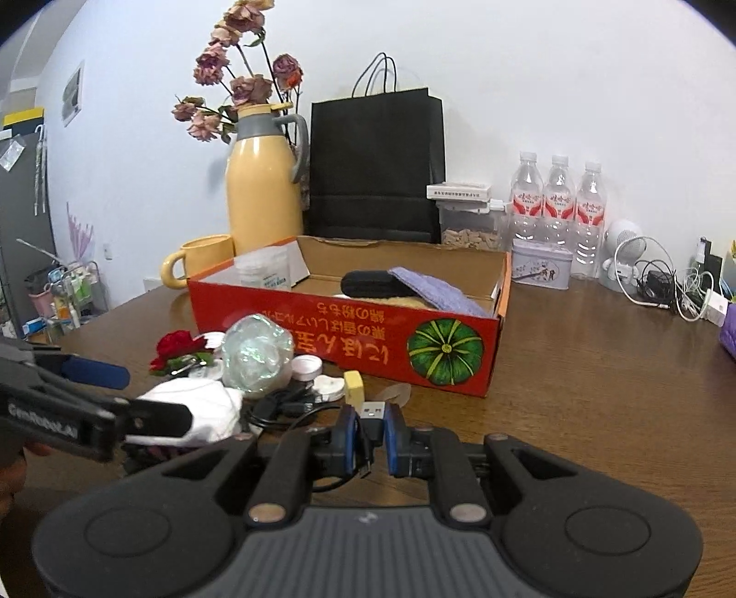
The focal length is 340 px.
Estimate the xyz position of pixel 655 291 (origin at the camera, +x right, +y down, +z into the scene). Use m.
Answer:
(0.522, -0.073, 0.461)

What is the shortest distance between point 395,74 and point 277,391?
66.6cm

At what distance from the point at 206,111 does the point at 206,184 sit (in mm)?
368

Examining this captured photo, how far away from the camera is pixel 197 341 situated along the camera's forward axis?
27.6 centimetres

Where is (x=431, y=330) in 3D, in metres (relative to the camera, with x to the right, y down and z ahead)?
(0.045, -0.001, 0.249)

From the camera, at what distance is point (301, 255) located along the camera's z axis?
0.528m

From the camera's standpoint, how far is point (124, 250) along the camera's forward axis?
3.975 ft

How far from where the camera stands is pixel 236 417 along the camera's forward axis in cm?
20.4

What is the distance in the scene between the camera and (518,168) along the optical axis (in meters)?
0.553

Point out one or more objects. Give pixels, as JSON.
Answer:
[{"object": "black USB cable", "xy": [374, 415]}]

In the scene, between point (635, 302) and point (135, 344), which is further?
point (635, 302)

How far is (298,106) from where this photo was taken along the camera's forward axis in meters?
0.666

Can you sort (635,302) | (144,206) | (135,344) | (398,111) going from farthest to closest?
(144,206)
(398,111)
(635,302)
(135,344)

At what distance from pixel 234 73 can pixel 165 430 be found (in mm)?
949

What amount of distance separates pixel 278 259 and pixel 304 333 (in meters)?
0.123

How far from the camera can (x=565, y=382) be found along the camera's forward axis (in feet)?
0.888

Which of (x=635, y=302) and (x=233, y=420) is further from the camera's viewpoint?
(x=635, y=302)

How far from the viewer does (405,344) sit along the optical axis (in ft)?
0.866
